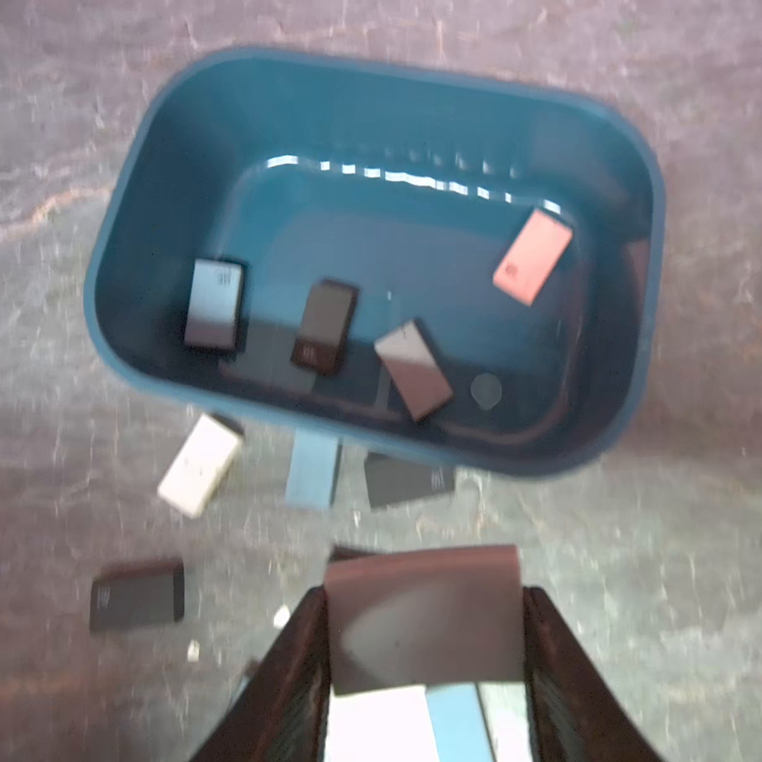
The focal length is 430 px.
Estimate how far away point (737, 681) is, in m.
0.205
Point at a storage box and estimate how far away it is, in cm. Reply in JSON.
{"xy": [387, 112], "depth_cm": 22.2}
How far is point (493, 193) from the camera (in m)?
0.251
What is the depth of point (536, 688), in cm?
8.4
